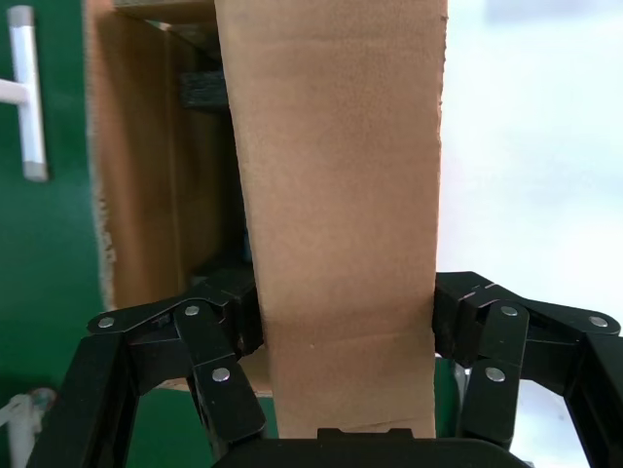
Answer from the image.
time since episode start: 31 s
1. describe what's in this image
A black two-fingered gripper is at a cardboard flap of an open box on a green surface, with a bright white area to the right.
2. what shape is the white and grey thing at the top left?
It's T-shaped, with a straight bar and a stem coming off its side.
3. how far away is the large box near <142, 195> from point <45, 395>
Answer in a sentence.
That's roughly 131.8 cm.
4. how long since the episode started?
It's been 31 s since the episode started.
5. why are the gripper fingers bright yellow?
They aren't, they're black.
